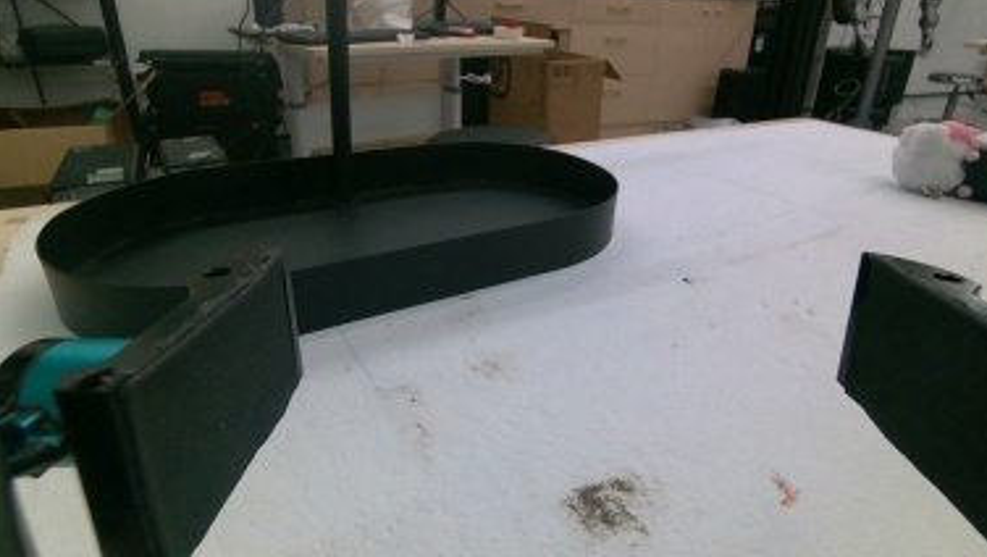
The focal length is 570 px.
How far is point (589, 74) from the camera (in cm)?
236.9
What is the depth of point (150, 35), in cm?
258.9
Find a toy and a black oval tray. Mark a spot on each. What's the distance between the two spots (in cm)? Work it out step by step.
Toy: at (985, 164), depth ≈ 42.4 cm
Black oval tray: at (334, 235), depth ≈ 33.1 cm
Difference in the image plane ≈ 46.2 cm
Depth difference = 42.4 − 33.1 = 9.3 cm
Straight-line distance = √(difference in the image plane² + depth difference²) = √(46.2² + 9.3²) = 47.1 cm
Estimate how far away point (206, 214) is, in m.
0.335
